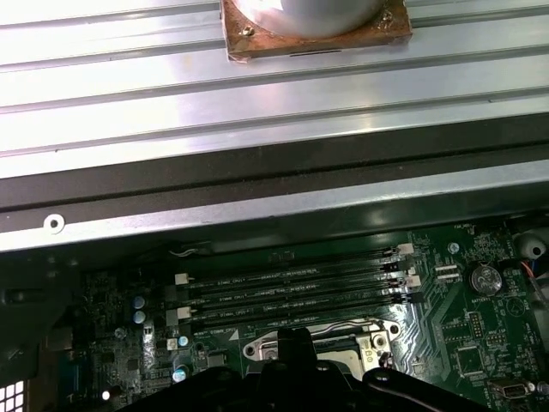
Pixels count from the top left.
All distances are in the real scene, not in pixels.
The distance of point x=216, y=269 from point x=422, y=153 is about 16.9 cm.
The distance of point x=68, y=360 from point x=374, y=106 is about 28.2 cm.
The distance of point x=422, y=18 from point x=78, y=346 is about 36.9 cm.
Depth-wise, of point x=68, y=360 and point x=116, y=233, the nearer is point x=116, y=233.
